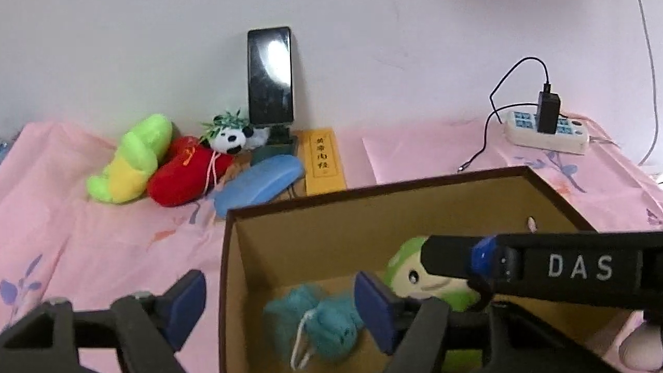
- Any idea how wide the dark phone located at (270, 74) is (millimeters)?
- 70 millimeters
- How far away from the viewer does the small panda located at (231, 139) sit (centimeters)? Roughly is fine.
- 58 centimeters
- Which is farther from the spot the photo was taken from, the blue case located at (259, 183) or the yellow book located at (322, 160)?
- The yellow book
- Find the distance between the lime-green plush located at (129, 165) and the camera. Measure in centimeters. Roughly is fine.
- 52 centimeters
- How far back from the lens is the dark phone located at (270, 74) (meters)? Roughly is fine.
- 0.58 meters
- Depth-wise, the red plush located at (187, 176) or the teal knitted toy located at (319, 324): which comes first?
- The teal knitted toy
